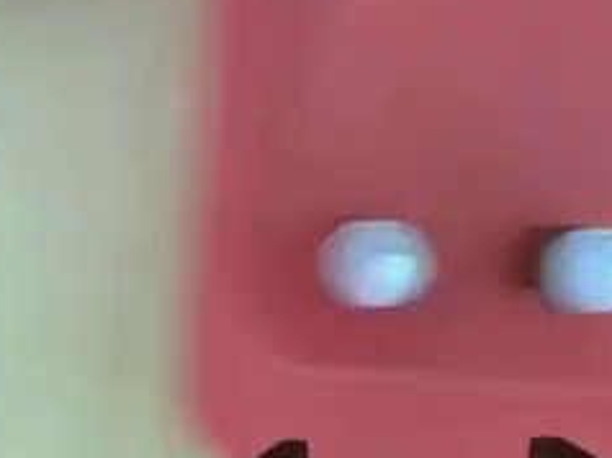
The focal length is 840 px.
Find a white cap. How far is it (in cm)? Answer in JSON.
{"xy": [600, 261], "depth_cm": 16.8}
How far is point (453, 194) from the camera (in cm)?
20.4
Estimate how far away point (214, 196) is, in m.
0.20
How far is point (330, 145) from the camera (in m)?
0.20
